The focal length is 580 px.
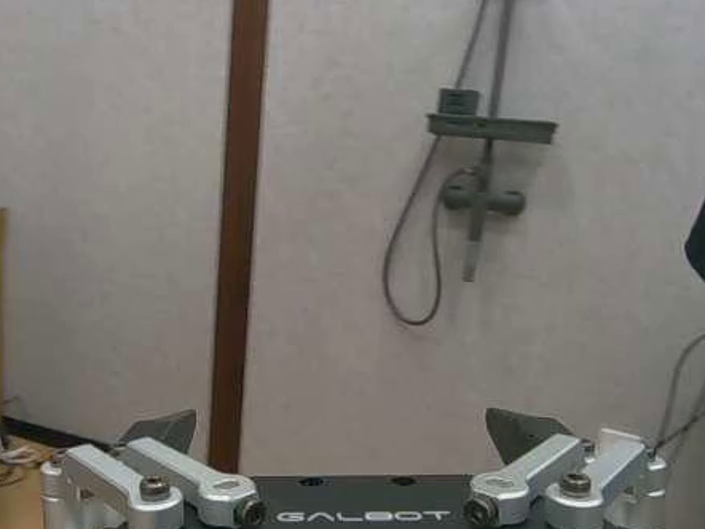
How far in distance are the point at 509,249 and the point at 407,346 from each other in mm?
328

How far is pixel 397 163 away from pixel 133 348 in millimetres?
888

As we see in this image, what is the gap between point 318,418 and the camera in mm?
1487

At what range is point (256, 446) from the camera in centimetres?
153.5

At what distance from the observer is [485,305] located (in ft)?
4.451

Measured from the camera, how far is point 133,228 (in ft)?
5.002

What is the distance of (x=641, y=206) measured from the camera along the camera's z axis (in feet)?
4.134

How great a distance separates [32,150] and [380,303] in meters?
1.067

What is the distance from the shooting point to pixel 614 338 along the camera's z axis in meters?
1.303

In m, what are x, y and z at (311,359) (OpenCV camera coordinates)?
(-0.105, 0.242, 1.469)

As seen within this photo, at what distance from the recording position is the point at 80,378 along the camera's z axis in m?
1.627

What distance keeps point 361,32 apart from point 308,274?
1.925 feet

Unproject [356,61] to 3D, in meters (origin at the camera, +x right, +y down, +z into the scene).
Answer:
(0.008, -0.473, 1.351)

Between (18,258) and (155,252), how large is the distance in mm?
463

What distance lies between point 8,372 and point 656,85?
187.0 centimetres

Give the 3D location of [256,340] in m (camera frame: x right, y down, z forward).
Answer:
(-0.253, 0.198, 1.492)

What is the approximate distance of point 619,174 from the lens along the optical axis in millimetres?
1263

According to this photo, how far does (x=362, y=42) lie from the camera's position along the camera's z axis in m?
1.343
